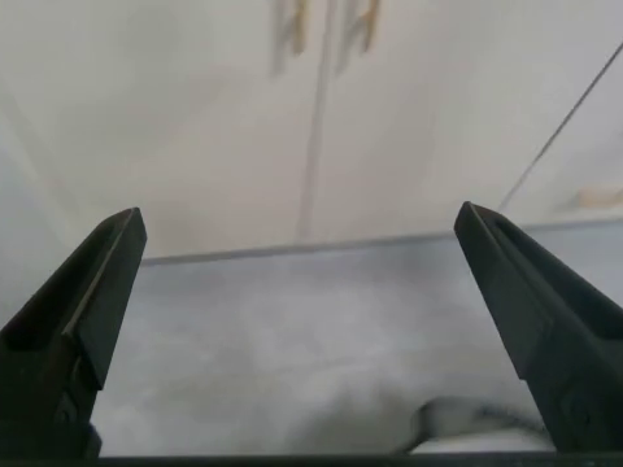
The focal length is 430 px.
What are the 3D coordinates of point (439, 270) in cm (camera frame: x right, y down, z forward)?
(28.4, 8.3, 99.0)

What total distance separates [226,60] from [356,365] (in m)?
0.609

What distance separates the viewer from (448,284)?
97.3 centimetres

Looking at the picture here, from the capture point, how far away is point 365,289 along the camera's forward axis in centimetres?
94.0

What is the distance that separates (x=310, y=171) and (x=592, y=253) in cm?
79.7

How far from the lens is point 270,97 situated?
54.4cm

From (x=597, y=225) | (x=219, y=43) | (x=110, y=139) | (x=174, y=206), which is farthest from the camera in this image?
(x=597, y=225)

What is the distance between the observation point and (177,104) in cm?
52.2

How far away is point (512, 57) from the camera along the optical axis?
0.566 meters

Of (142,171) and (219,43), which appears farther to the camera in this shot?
(142,171)

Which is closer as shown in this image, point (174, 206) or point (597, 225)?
point (174, 206)

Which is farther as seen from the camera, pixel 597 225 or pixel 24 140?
pixel 597 225

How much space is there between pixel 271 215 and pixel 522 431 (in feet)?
1.618

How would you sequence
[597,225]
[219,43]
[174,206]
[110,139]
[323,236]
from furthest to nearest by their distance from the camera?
1. [597,225]
2. [323,236]
3. [174,206]
4. [110,139]
5. [219,43]

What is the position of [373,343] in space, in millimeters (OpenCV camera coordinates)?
(121, 221, 872)

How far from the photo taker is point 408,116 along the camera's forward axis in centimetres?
61.6

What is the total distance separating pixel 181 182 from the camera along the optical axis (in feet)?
2.099

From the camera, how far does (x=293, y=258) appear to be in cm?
96.5

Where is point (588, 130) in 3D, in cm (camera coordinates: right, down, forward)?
(44.2, -16.6, 72.6)

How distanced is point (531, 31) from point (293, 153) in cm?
33.1

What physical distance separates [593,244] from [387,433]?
718mm

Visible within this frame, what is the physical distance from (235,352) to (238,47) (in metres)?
0.570

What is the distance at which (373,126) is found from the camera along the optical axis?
620 mm
